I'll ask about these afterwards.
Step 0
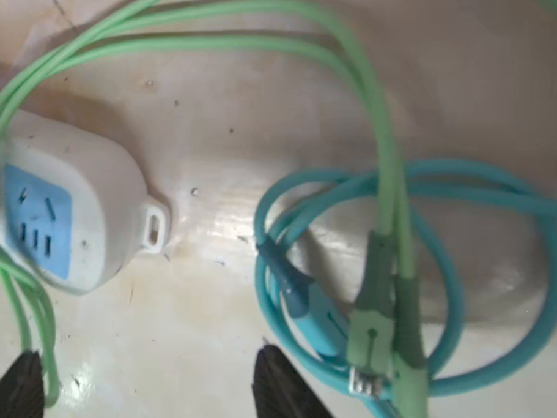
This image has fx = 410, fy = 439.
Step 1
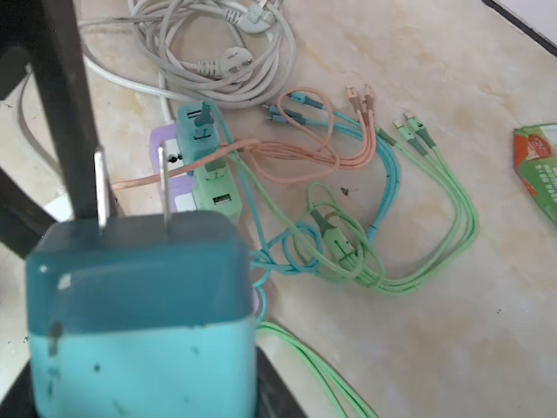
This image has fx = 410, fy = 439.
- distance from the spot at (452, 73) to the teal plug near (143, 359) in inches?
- Around 19.2 inches.
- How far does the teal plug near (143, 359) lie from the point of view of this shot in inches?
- Around 2.8 inches.
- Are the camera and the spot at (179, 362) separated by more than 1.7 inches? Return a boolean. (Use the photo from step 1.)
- True
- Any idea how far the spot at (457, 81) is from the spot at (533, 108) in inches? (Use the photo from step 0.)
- Around 0.6 inches.
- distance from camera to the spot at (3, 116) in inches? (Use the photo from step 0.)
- Around 4.8 inches.
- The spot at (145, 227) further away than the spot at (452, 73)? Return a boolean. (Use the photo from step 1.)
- False
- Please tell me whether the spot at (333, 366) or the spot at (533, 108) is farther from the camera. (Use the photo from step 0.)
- The spot at (333, 366).
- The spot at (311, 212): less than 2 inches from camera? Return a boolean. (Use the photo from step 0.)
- False
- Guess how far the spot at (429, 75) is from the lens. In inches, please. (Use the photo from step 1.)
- Around 19.0 inches.
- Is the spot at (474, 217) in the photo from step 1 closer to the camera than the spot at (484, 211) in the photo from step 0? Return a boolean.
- False
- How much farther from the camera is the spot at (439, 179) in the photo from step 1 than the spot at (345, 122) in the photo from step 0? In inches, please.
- 12.3 inches.
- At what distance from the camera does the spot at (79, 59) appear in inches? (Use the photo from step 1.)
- Around 3.7 inches.
